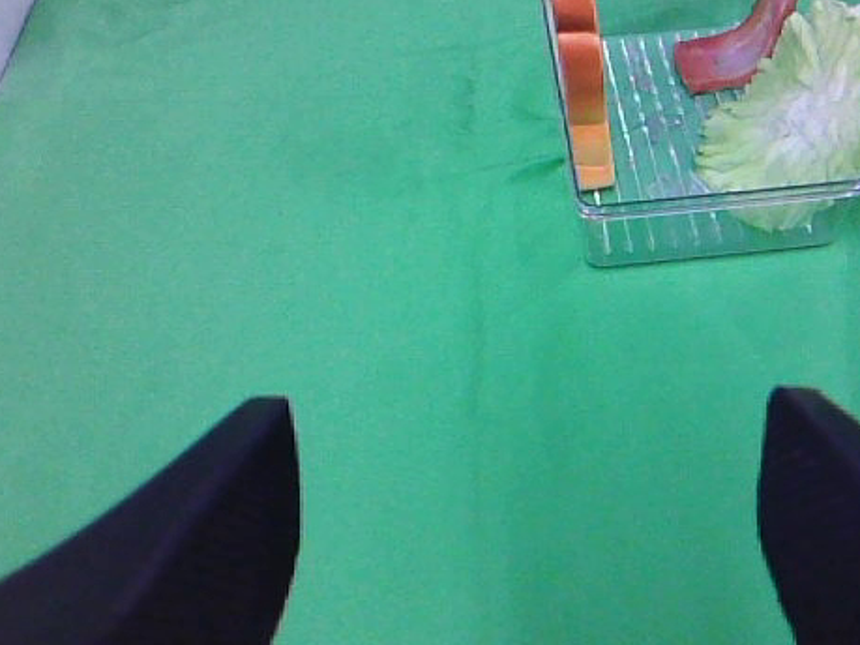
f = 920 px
To bring the tool in line with the lettuce leaf, nudge it right.
To bring the tool in line with the pink bacon strip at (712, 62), nudge it right.
Depth-wise, along the approach, the lettuce leaf lies in front of the fingers by 0.333m.
The approach-axis offset between the TCP and the pink bacon strip is 0.424m.
